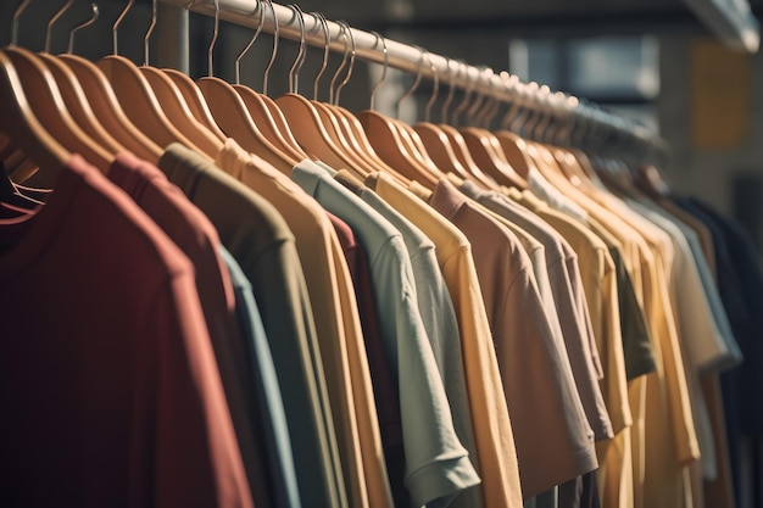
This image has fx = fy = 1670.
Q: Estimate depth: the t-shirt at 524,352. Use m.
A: 1.79 metres.
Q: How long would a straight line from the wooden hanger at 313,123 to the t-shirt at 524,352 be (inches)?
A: 14 inches.
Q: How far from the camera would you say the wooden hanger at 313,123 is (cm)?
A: 186 centimetres.
